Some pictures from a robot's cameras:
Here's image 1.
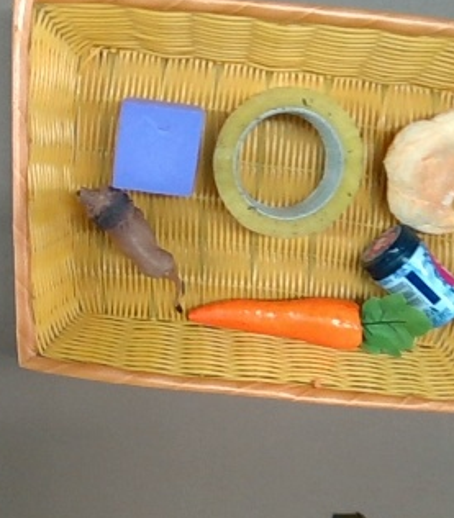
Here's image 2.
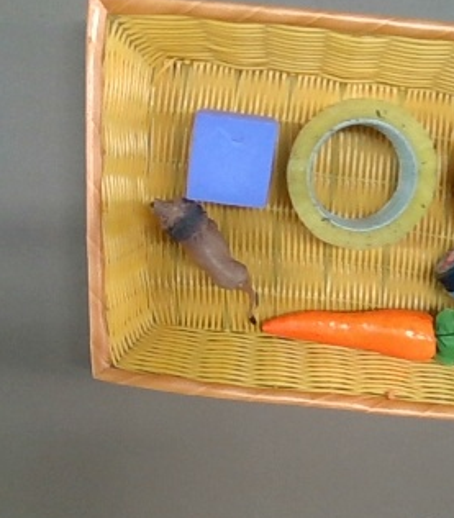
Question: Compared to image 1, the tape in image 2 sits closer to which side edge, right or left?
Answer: right

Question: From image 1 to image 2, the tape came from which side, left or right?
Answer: left

